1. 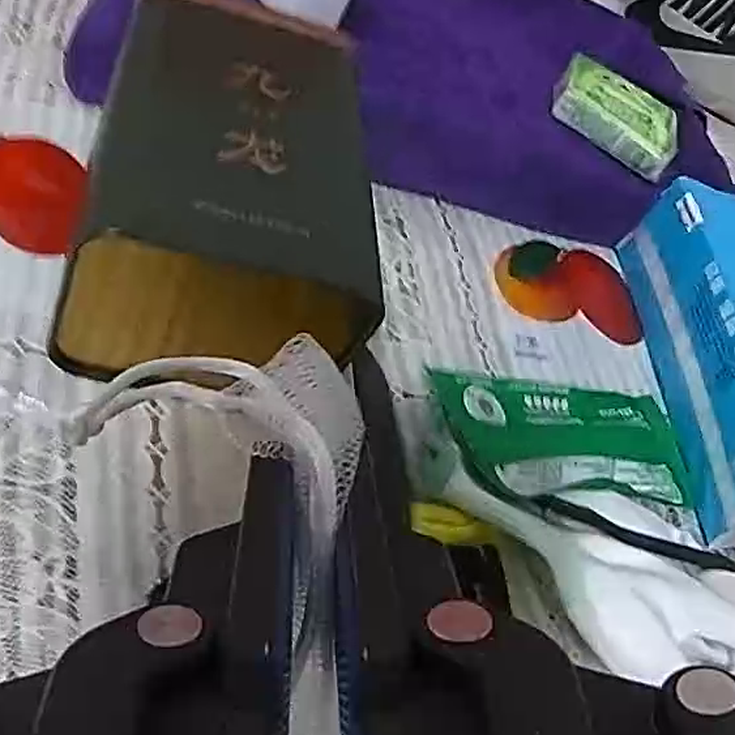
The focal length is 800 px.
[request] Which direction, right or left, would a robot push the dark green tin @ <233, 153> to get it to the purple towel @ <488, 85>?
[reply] right
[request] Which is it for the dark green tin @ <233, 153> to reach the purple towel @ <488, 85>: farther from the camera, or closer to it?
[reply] farther
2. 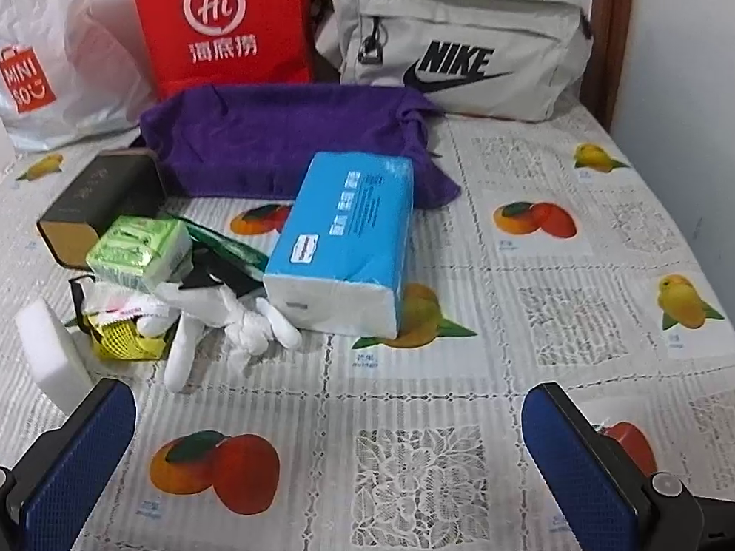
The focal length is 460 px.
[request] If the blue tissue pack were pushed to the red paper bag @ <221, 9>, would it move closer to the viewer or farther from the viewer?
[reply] farther
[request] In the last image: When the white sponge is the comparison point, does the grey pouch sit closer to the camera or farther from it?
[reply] farther
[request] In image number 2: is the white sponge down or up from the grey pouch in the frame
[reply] down
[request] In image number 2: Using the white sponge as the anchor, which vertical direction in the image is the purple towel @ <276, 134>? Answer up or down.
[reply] up
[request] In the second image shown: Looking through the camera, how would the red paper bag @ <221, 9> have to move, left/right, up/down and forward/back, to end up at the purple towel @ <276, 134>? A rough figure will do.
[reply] right by 8 centimeters, down by 18 centimeters and forward by 1 centimeter
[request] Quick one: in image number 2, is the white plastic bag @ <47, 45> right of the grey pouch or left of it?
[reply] left
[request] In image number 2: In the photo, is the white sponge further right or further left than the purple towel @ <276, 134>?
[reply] left
